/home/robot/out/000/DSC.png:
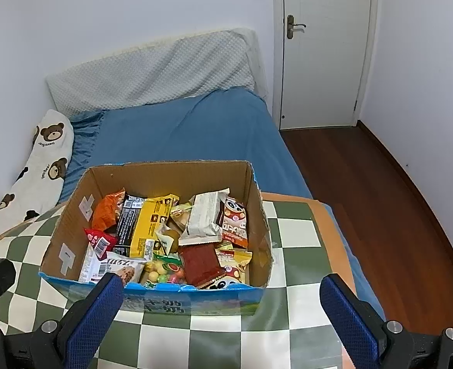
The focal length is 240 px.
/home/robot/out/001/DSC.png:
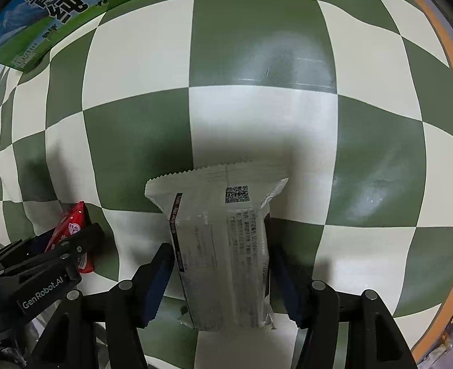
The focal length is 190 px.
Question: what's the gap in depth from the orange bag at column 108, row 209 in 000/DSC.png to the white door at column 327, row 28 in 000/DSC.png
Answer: 99.9 centimeters farther.

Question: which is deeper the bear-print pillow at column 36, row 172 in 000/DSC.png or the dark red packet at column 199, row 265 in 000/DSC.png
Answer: It's the bear-print pillow.

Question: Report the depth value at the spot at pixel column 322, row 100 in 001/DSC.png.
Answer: Its depth is about 8.1 centimeters.

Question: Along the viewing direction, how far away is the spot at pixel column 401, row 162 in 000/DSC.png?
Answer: It's 160.5 centimeters away.

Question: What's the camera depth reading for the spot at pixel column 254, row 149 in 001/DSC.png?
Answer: About 9.4 centimeters from the camera.

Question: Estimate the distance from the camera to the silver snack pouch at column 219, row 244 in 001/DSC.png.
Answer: 9.0 centimeters, roughly.

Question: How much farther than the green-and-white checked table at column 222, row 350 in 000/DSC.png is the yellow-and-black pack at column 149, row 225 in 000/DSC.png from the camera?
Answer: The yellow-and-black pack at column 149, row 225 in 000/DSC.png is farther by 11.7 centimeters.

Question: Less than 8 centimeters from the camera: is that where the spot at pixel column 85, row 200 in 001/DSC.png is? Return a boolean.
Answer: false

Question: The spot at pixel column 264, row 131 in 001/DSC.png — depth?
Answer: Estimated at 8.9 centimeters.

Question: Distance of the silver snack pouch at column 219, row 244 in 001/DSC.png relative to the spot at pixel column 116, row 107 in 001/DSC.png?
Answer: About 10.0 centimeters, straight-line.

